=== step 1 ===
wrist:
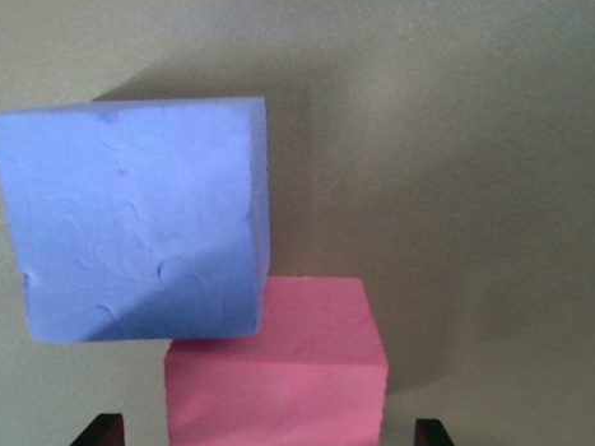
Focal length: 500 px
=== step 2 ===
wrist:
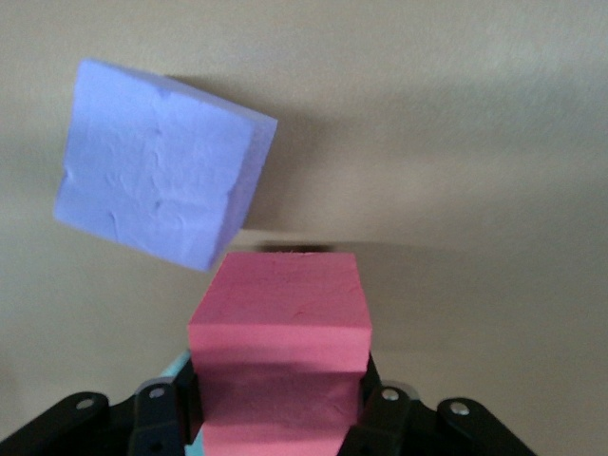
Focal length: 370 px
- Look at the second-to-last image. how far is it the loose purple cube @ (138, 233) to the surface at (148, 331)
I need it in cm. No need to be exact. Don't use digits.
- Three centimetres.
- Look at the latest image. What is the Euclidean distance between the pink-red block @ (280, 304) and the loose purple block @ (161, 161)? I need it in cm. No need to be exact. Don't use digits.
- Six centimetres.
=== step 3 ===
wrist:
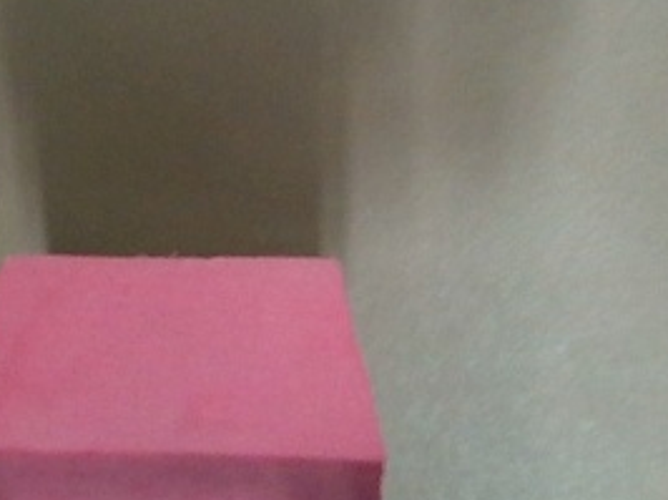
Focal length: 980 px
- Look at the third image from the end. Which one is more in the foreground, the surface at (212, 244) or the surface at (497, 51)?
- The surface at (212, 244).
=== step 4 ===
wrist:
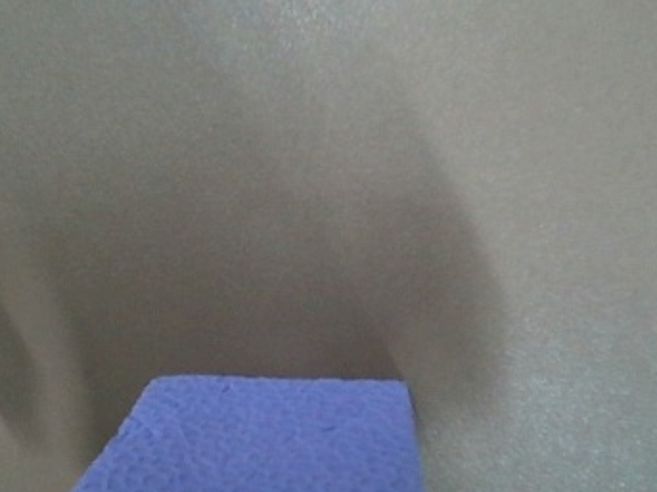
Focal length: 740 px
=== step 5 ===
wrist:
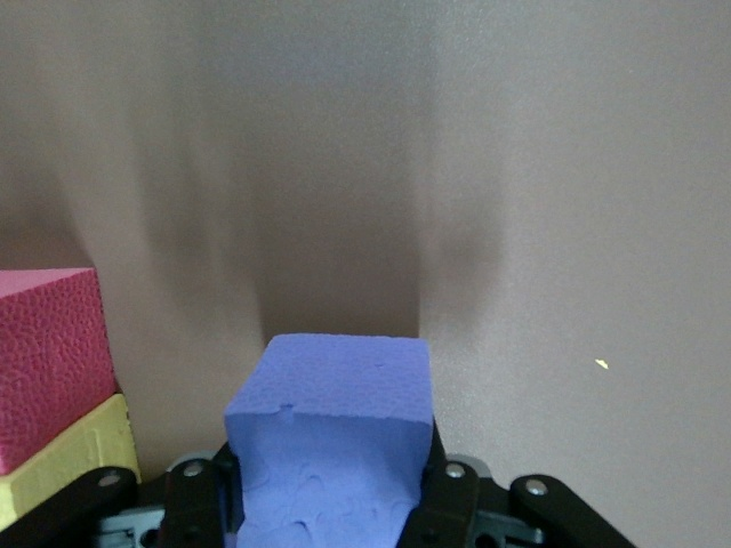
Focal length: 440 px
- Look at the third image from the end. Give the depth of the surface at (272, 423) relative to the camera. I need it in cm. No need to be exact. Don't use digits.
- Twelve centimetres.
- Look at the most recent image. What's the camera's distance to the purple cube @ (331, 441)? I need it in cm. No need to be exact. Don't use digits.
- Twelve centimetres.
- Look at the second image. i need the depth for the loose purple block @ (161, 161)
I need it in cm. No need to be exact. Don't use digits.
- Twelve centimetres.
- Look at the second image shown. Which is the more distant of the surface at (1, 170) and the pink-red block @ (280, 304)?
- The surface at (1, 170).
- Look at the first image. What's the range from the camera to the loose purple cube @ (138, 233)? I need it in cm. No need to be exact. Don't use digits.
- Twelve centimetres.
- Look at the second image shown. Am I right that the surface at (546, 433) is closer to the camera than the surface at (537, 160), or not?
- No.
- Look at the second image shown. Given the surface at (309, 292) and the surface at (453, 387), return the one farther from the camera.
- The surface at (453, 387).
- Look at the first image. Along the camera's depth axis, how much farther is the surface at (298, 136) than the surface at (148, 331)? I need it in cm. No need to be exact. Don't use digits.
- Four centimetres.
